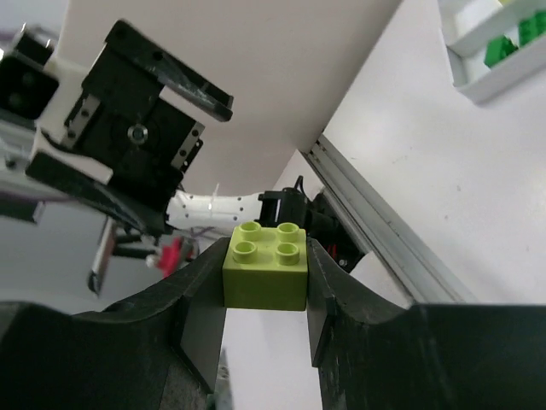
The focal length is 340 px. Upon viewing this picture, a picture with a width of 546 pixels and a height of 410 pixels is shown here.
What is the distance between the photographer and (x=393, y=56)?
0.63m

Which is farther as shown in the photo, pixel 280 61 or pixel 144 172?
pixel 280 61

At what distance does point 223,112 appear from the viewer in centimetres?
22.7

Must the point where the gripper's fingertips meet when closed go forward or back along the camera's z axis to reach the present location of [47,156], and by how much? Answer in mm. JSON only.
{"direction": "forward", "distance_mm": 99}

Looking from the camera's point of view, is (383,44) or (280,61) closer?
(383,44)

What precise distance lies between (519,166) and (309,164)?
0.45 metres

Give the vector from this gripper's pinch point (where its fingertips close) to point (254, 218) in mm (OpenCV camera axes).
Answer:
(-37, 7, 412)

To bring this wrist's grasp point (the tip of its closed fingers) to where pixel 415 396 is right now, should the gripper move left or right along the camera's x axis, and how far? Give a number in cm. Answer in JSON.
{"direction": "right", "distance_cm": 2.0}

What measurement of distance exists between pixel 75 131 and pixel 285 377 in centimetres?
55.1

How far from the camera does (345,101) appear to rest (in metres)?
0.74

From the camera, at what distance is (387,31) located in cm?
67.8

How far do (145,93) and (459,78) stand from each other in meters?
0.41

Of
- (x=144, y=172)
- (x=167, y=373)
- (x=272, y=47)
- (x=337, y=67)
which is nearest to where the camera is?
(x=167, y=373)

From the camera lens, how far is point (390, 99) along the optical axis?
606mm

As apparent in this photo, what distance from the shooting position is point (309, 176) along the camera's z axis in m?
0.76

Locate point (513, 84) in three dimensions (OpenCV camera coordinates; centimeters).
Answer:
(28.7, -14.5, 40.9)

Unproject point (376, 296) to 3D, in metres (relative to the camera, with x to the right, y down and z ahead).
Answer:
(0.024, 0.023, 0.083)

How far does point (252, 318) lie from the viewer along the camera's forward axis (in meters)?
0.79

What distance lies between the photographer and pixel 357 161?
0.63 metres

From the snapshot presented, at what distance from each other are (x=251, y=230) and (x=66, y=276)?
2850 millimetres

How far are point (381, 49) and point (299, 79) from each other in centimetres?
18.3

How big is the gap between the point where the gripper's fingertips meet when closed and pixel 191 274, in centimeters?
5.5

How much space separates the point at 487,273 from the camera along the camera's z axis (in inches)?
14.52

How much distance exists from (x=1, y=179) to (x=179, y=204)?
561mm

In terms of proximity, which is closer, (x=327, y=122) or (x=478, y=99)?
(x=478, y=99)

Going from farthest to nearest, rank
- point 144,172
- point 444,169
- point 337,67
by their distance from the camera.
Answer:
point 337,67 > point 444,169 > point 144,172

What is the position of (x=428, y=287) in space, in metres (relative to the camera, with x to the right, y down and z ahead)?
(0.191, 0.109, 0.429)
